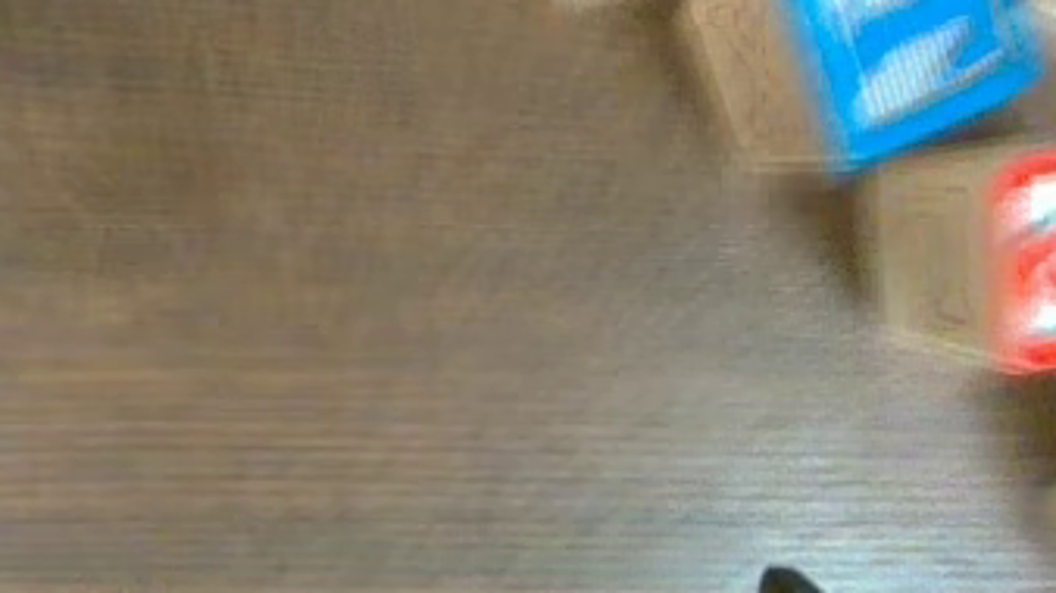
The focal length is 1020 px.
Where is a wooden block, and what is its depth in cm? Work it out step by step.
Location: (1032, 235)
Edge pixels: (1026, 145), (1044, 369)
Apparent size = √((1044 − 1026)² + (369 − 145)²) = 225 px
Physical size ≈ 3.1 cm
Distance = focal length × physical size / apparent size = 1020 × 3.1 / 225 = 14.1 cm
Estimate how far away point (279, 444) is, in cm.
15.5
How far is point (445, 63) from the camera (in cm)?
15.3
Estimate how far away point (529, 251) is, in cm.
15.9
